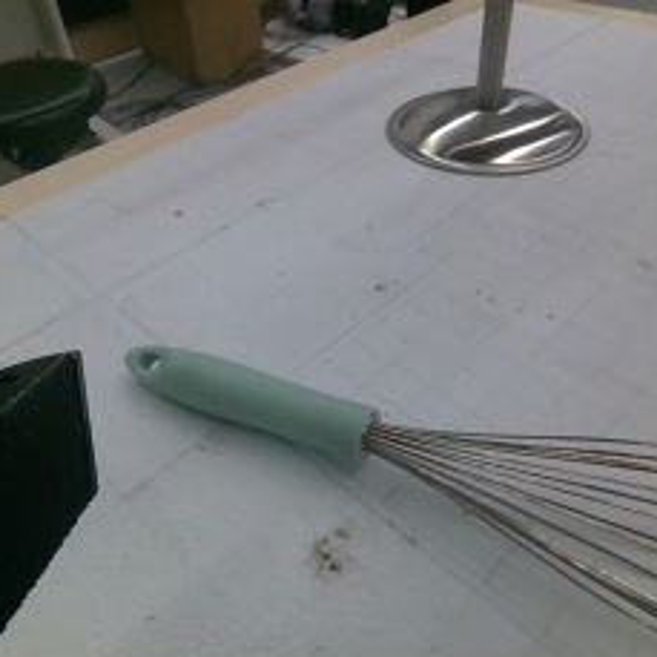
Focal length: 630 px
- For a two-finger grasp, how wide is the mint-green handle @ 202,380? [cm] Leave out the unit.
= 2.3
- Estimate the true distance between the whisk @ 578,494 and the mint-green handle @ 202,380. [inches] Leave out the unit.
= 6.3
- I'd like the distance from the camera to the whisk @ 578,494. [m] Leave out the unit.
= 0.240
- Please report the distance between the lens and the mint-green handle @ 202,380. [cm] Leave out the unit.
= 27.1
